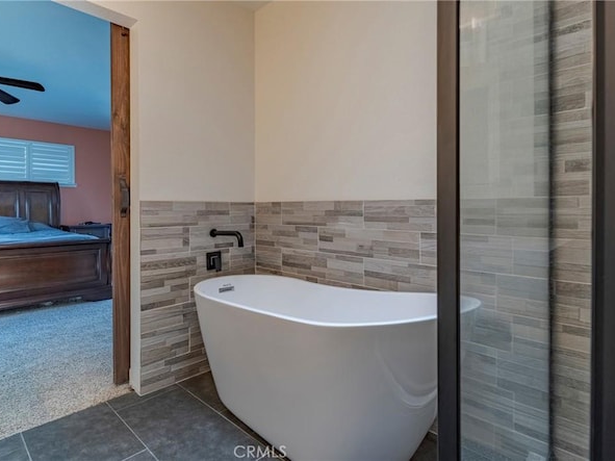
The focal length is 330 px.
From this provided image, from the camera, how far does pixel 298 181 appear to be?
7.35ft

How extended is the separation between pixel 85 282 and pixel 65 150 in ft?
9.88

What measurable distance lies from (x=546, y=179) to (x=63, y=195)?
660 cm

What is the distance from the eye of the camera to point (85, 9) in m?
1.78

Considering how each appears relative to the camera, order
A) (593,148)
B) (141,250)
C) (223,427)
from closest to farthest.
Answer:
(593,148), (223,427), (141,250)

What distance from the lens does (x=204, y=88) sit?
2236 mm

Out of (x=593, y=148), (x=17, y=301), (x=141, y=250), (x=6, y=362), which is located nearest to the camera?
(x=593, y=148)

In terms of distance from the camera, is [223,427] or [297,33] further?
[297,33]

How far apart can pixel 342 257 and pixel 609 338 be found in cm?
138

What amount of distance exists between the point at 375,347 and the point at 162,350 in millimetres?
1507

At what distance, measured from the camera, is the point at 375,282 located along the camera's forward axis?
182cm

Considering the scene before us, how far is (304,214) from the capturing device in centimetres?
220

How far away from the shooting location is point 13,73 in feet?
12.4

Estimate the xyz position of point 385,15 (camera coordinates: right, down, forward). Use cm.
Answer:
(42, -114, 173)

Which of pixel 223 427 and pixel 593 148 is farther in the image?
pixel 223 427

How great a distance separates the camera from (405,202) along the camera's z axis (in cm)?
168

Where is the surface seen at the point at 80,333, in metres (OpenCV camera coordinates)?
(-1.95, 0.89, 2.88)

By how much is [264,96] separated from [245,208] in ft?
2.80

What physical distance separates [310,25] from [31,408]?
276 centimetres

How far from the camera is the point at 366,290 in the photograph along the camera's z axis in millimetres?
1780

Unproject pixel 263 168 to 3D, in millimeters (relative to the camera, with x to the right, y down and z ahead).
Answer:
(-327, -471, 2484)

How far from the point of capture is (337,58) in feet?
6.47

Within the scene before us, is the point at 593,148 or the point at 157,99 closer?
the point at 593,148
